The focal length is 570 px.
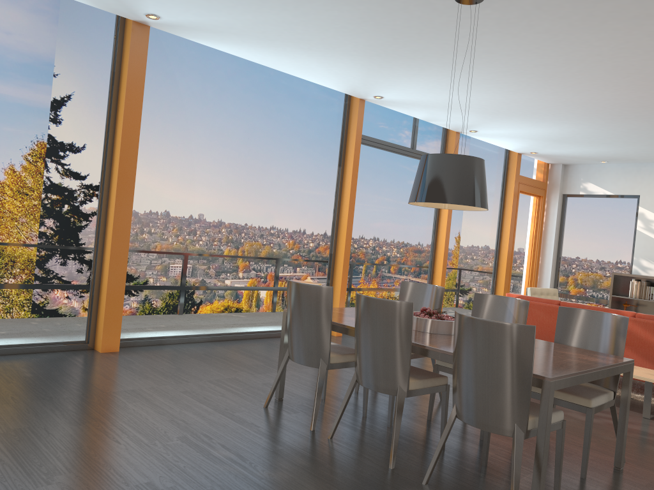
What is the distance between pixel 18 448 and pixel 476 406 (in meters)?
2.46

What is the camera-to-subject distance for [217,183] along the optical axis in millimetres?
6291

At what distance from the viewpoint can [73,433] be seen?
11.0 ft

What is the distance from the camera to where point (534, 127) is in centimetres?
811

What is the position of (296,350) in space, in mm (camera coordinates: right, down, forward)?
(-220, 787, 4031)

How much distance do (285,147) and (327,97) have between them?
967 mm

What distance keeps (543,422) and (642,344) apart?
3314 millimetres

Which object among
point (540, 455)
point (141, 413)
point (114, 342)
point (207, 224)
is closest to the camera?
point (540, 455)

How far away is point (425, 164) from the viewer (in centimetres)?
395

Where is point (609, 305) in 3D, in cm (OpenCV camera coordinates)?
(483, 113, 967)

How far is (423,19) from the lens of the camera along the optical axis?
15.2ft

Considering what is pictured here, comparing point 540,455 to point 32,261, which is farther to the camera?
point 32,261

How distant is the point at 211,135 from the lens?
20.3ft

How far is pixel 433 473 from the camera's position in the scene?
10.8 feet

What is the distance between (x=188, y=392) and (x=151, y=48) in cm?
342

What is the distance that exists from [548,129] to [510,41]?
11.9 ft

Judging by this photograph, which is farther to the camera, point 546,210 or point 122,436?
point 546,210

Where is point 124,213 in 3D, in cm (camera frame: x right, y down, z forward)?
(-193, -25, 540)

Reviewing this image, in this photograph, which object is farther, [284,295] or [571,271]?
[571,271]

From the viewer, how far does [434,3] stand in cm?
430

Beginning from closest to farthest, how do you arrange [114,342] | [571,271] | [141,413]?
1. [141,413]
2. [114,342]
3. [571,271]

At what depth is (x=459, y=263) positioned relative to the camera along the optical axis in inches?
379

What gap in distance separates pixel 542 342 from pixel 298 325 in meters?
1.71
